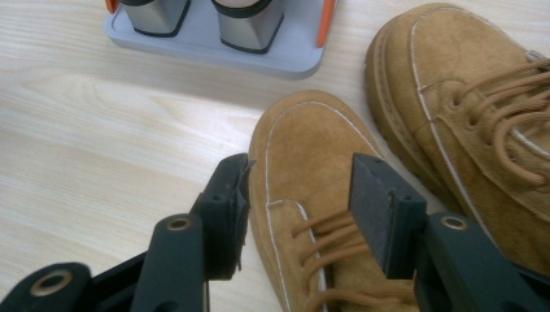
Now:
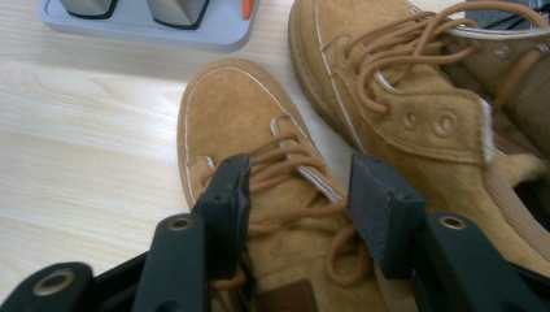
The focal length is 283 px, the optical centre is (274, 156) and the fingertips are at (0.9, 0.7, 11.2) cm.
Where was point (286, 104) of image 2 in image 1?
[375, 146]
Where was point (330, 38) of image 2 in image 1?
[431, 79]
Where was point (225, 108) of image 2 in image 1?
[315, 149]
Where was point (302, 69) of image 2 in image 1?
[385, 106]
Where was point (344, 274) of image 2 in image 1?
out of view
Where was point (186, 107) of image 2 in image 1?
[266, 142]
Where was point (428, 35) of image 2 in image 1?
out of view
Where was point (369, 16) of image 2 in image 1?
[478, 58]
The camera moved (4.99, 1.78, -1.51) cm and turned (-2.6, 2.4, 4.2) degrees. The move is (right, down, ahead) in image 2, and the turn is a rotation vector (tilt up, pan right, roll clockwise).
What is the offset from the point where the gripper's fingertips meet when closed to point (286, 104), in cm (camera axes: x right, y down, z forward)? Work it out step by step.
Same point in image 1: (375, 146)
Lens distortion: small
With the camera's turn undone = (375, 146) rotated by (2.6, -2.4, -4.2) degrees = (361, 126)
Disparity in x = 361 − 286 = 75 px
Pixels from centre = 361 − 274 = 87 px
Depth = (focal length × move right − pixels from centre × move ahead) / disparity = (283 × 4.99 − 87 × (-1.51)) / 75 = (1412.17 − (-131.37)) / 75 = 1543.54 / 75 = 20.6 cm
Right of the camera = (x − centre x) × depth / focal length = (286 − 274) × 20.6 / 283 = 0.9 cm
Down from the camera = (y − centre y) × depth / focal length = (104 − 156) × 20.6 / 283 = -3.8 cm
From the fingertips = (right, down, depth) − fingertips = (0.9, -3.8, 20.6) − (0.9, 0.7, 11.2) = (0.0, -4.5, 9.4) cm
Between the fingers? no
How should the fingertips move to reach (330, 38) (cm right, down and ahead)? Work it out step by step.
Same point in image 1: (431, 79)
Lens distortion: small
With the camera's turn undone = (431, 79) rotated by (2.6, -2.4, -4.2) degrees = (412, 56)
Disparity in x = 412 − 330 = 82 px
Pixels from centre = 412 − 274 = 138 px
Depth = (focal length × move right − pixels from centre × move ahead) / disparity = (283 × 4.99 − 138 × (-1.51)) / 82 = (1412.17 − (-208.38)) / 82 = 1620.55 / 82 = 19.8 cm
Right of the camera = (x − centre x) × depth / focal length = (330 − 274) × 19.8 / 283 = 3.9 cm
Down from the camera = (y − centre y) × depth / focal length = (38 − 156) × 19.8 / 283 = -8.3 cm
From the fingertips = (right, down, depth) − fingertips = (3.9, -8.3, 19.8) − (0.9, 0.7, 11.2) = (3.0, -9.0, 8.6) cm
Between the fingers? no
